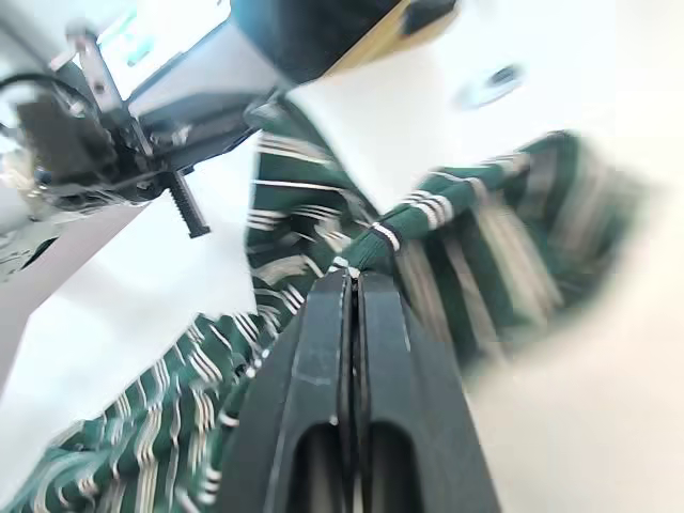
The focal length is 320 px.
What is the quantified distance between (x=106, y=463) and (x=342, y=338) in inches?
9.56

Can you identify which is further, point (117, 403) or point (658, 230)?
point (117, 403)

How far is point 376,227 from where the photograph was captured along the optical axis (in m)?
0.109

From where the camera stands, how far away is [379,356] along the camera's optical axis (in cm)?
6.1

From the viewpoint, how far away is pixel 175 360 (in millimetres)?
265

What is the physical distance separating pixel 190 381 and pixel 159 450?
0.148 ft

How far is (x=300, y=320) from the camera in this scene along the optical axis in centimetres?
7.1

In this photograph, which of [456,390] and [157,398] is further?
[157,398]

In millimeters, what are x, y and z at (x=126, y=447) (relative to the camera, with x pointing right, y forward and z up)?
(-147, 217, -119)

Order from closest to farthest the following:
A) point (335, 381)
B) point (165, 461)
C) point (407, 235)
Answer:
point (335, 381) → point (407, 235) → point (165, 461)

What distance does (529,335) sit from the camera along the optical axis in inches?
5.05

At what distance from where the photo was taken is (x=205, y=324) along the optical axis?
0.279 metres

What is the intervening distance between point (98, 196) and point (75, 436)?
0.649 ft

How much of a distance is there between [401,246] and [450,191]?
0.099ft

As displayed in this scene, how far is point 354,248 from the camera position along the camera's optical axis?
0.346 ft

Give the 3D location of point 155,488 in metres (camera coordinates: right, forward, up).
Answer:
(-0.113, 0.192, -0.130)

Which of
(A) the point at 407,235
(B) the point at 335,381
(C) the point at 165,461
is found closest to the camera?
(B) the point at 335,381

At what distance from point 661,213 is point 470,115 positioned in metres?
0.167

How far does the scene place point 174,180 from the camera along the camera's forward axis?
23.8 centimetres

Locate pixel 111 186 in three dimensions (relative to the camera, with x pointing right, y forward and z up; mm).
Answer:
(-157, 217, 56)

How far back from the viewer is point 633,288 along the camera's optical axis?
0.124 meters

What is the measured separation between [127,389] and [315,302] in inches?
11.40

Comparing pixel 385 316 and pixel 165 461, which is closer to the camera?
pixel 385 316
